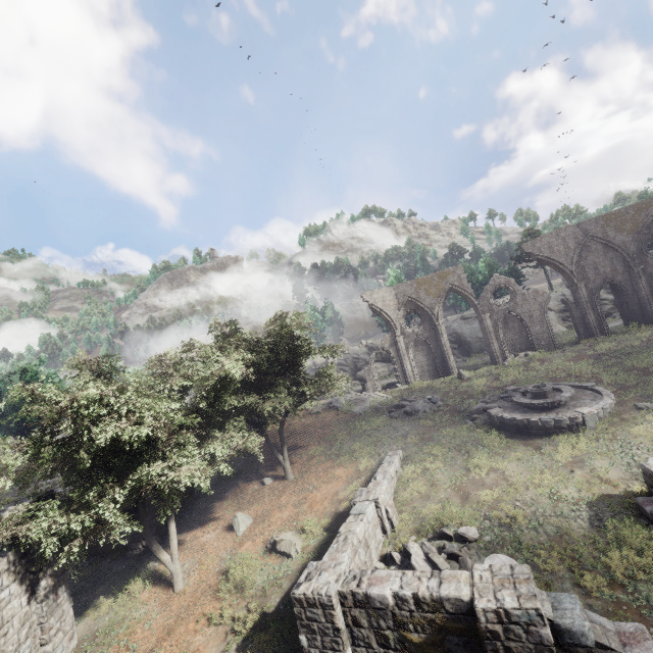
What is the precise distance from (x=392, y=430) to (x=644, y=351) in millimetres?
17224

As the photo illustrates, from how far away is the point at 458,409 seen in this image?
72.7 feet

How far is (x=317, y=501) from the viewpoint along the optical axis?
1658cm

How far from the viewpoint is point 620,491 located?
1163cm

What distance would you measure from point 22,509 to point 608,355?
107ft

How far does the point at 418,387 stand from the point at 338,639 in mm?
22500

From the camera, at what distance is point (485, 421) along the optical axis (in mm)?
18938

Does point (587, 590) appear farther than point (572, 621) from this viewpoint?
Yes

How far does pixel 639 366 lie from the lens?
1933cm

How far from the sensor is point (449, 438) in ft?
61.7

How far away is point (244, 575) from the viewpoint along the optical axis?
507 inches

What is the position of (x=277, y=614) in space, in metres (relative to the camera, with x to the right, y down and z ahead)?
(-1.67, 9.70, 10.99)

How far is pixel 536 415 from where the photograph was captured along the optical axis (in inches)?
674

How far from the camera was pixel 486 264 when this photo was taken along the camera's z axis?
54656 millimetres

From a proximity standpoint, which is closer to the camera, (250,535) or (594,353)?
(250,535)

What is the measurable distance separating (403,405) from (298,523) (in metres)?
12.2

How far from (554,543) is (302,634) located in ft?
26.8

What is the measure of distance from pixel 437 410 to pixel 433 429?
2828mm

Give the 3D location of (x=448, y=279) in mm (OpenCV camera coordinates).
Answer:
(11477, -4466, 30734)

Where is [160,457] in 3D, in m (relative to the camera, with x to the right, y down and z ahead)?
(-6.32, 5.00, 12.45)

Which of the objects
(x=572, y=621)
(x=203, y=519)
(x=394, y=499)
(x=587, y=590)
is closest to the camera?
(x=572, y=621)

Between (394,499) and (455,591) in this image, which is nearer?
(455,591)

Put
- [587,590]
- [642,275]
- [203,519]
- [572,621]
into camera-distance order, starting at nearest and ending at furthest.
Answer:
[572,621] < [587,590] < [203,519] < [642,275]
